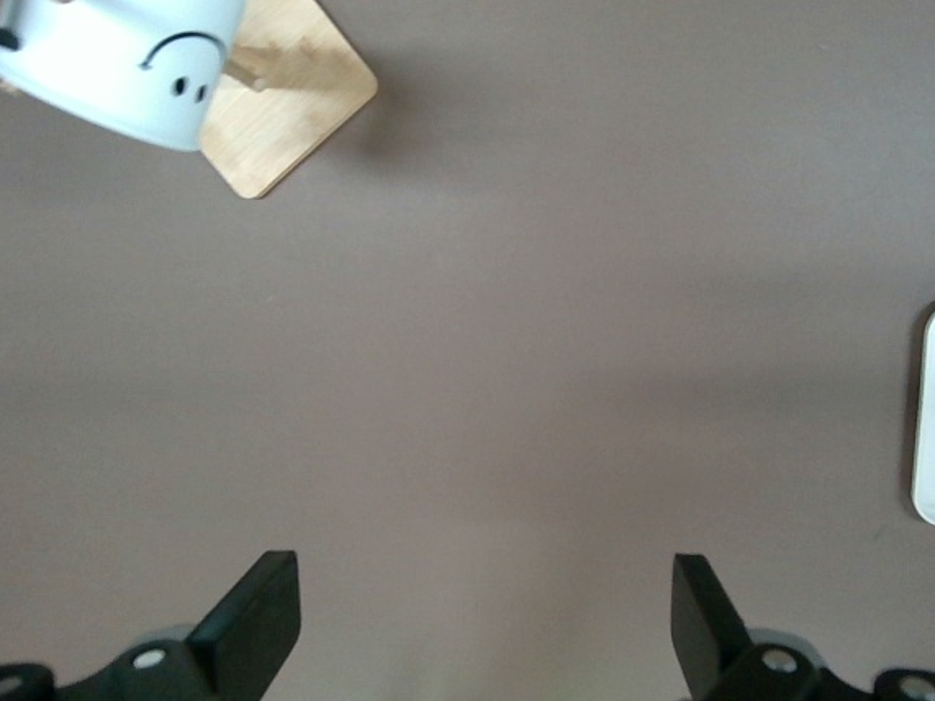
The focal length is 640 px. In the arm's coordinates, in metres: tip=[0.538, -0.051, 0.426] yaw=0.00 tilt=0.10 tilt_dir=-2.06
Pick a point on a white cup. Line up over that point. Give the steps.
White cup: at (130, 58)
Spot straight below the gripper: (535, 334)
Error right in the picture ≈ -0.171 m
Error up in the picture ≈ 0.172 m
Picture right, in the arm's axes = (cos(yaw), sin(yaw)) = (cos(0.00), sin(0.00)) = (1.000, 0.000)
Picture up, in the arm's axes = (-sin(yaw), cos(yaw)) = (0.000, 1.000)
Move = error right · picture right + error up · picture up = -0.171 · (1.000, 0.000) + 0.172 · (0.000, 1.000) = (-0.171, 0.172) m
New position = tip + move = (0.538, -0.051) + (-0.171, 0.172) = (0.367, 0.121) m
Length of the move = √((-0.171)² + 0.172²) = 0.243 m
Lined up already (within 0.02 m)? 0.243 ≥ 0.02, so no
